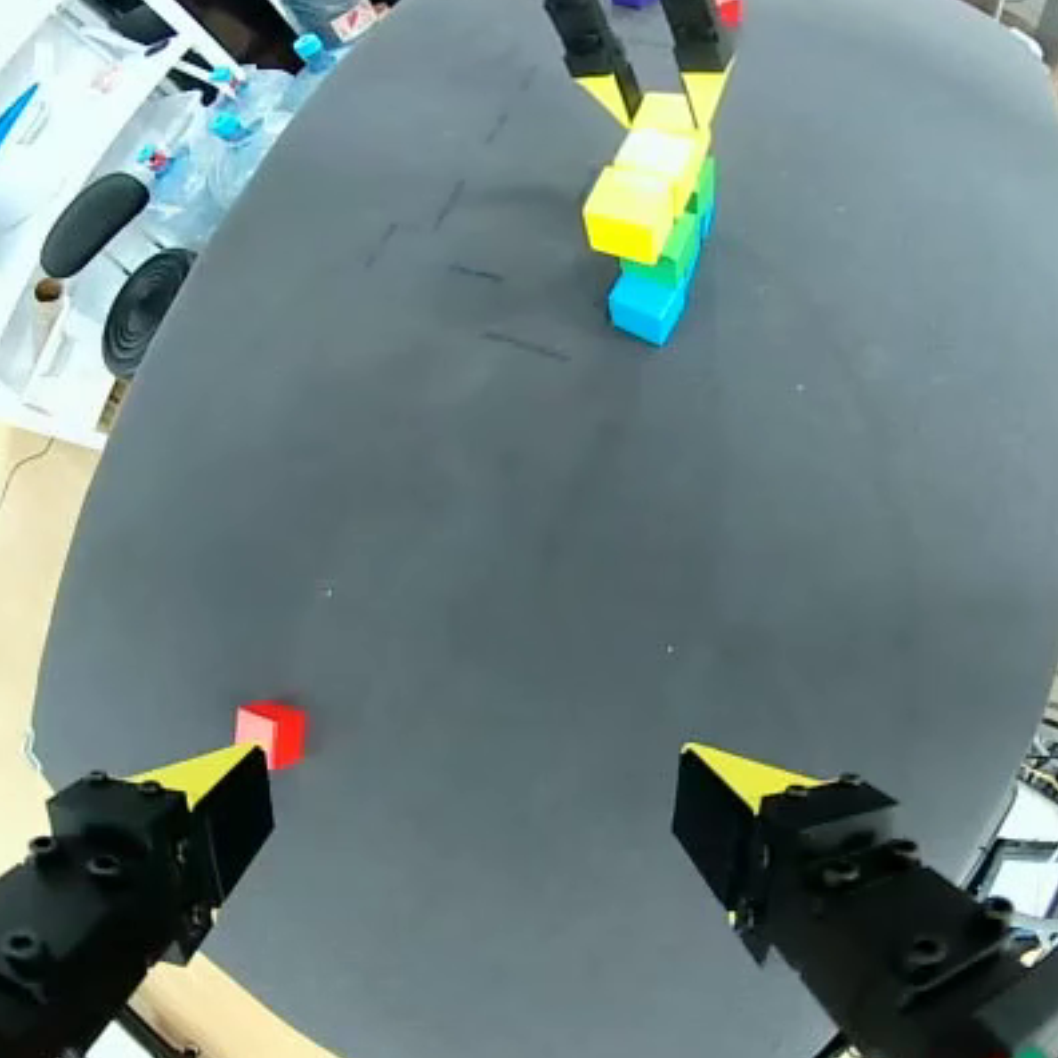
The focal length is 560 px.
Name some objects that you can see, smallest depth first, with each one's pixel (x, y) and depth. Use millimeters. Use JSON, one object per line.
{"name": "green block", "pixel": [679, 255], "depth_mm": 233}
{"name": "blue block", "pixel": [647, 311], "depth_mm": 247}
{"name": "red cube", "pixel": [276, 728], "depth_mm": 288}
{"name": "clear plastic bottle", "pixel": [244, 145], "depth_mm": 920}
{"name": "clear plastic bottle", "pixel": [252, 94], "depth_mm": 946}
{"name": "clear plastic bottle", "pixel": [183, 209], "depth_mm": 1020}

